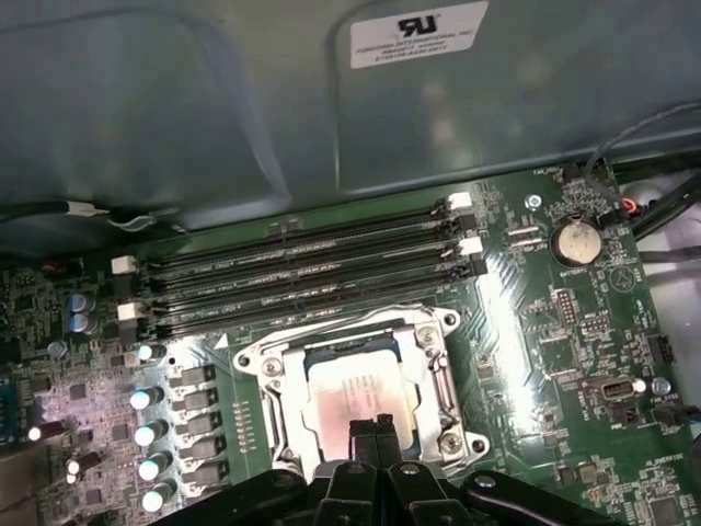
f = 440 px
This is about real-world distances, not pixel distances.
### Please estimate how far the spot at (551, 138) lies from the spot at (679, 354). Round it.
13 cm

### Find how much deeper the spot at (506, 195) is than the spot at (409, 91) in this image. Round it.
9 cm

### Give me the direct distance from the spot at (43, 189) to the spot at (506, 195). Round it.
19 cm

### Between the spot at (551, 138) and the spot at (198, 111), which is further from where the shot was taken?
the spot at (551, 138)

